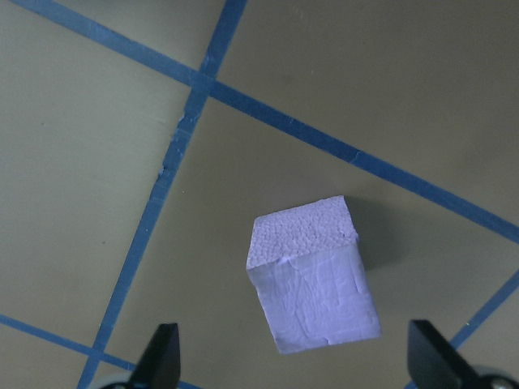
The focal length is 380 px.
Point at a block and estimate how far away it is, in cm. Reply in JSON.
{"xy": [305, 269], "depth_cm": 18.6}
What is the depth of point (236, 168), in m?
0.229
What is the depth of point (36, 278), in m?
0.274
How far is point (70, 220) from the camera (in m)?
0.251
